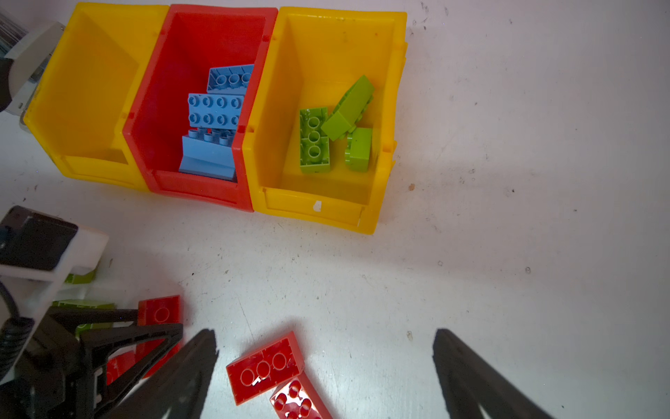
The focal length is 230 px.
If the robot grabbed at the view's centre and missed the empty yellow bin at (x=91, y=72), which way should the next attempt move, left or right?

Left

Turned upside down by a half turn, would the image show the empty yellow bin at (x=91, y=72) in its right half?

Yes

